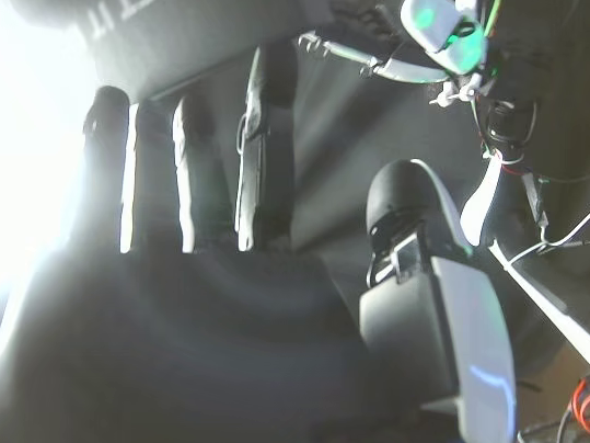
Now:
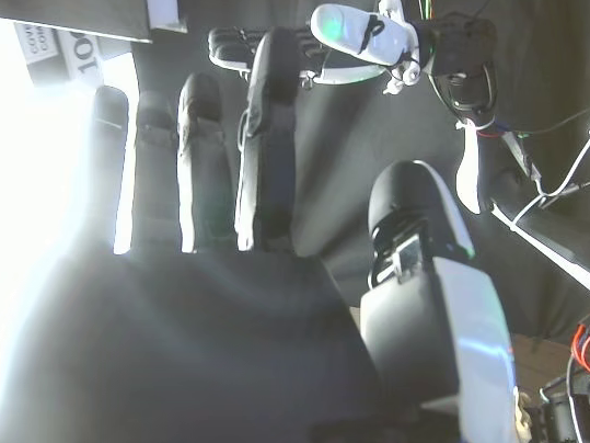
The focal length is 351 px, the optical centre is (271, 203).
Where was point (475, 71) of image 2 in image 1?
[524, 105]
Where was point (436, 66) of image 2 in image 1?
[493, 88]
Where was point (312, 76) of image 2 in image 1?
[374, 64]
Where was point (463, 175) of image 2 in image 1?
[473, 205]
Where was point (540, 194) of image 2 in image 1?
[541, 241]
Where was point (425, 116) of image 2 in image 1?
[442, 137]
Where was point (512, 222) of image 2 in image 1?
[508, 261]
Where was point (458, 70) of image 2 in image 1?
[510, 99]
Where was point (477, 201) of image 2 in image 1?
[480, 233]
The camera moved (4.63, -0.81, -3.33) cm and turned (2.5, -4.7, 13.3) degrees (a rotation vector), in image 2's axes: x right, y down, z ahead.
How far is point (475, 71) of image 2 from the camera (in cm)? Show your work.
Match in image 1: (524, 105)
Lens distortion: too large to triangulate
Depth by eye ≈ 39.7 cm
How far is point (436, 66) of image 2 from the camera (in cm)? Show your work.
Match in image 1: (493, 88)
Lens distortion: too large to triangulate
Depth by eye ≈ 37.1 cm
